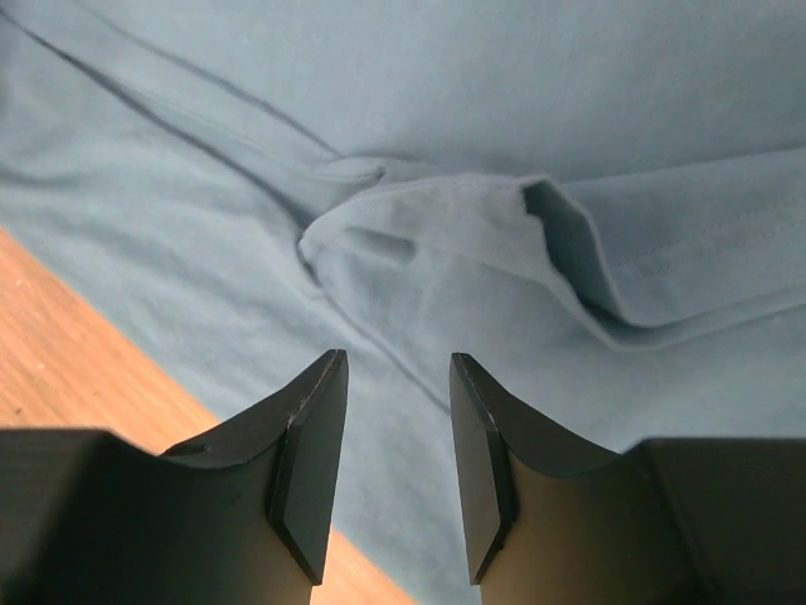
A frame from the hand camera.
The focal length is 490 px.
the light-blue garment located at (x=549, y=189) along-axis offset from the jaw tips - 0.046m
the light-blue garment located at (x=549, y=189) left/right from fingers - right 0.048m
